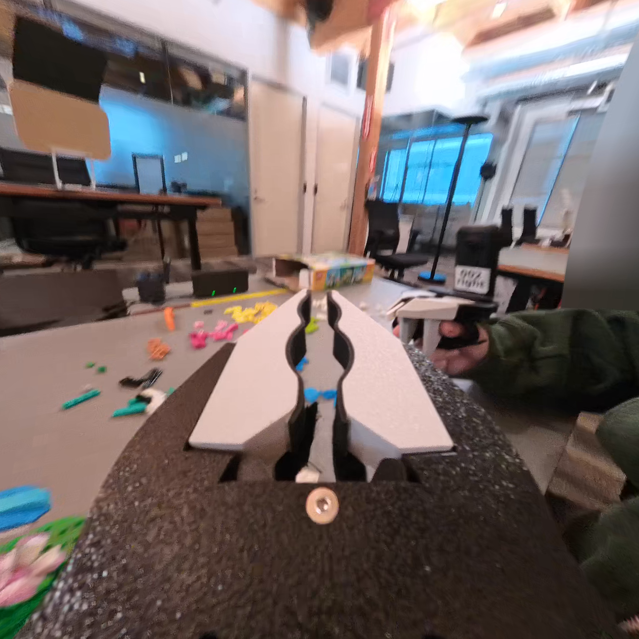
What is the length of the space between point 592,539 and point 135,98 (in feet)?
14.368

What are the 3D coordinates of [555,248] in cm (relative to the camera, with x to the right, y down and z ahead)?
(210.3, -63.3, 238.8)

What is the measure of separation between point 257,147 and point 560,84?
4.439m

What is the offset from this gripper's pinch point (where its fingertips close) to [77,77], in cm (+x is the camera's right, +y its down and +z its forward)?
(-100.9, -99.6, 96.6)

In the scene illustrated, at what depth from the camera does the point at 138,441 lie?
6.4 cm

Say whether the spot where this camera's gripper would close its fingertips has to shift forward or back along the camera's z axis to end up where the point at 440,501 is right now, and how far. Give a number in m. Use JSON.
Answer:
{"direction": "back", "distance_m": 0.102}

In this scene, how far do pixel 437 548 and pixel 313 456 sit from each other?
8.97 inches

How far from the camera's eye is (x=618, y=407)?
8.30 inches

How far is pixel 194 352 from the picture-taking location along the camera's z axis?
40.2 centimetres

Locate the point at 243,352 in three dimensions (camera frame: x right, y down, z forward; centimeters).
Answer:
(-2.6, 1.1, 9.0)

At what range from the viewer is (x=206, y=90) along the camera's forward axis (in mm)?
3303

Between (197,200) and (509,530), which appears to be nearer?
(509,530)

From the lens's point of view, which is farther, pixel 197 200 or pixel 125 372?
pixel 197 200

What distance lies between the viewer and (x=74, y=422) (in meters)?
0.267

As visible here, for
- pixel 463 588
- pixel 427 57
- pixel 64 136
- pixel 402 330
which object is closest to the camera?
pixel 463 588

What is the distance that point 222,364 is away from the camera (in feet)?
0.281

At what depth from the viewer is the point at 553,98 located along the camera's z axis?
477.0cm

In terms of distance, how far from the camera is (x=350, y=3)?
10.533 feet

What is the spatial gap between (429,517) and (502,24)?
636.5cm

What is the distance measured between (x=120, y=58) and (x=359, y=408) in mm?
4382

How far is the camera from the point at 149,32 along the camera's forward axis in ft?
9.127

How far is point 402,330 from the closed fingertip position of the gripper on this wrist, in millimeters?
157

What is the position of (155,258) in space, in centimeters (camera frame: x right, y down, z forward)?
(-221.9, -82.7, 363.0)

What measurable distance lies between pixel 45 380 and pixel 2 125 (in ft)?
12.476

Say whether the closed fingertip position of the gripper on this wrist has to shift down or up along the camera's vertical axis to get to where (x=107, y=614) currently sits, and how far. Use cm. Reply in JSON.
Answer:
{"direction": "down", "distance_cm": 5.7}

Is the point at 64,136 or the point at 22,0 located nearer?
the point at 64,136

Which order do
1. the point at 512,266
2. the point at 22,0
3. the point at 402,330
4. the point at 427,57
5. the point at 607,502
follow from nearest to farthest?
the point at 402,330 < the point at 607,502 < the point at 512,266 < the point at 22,0 < the point at 427,57
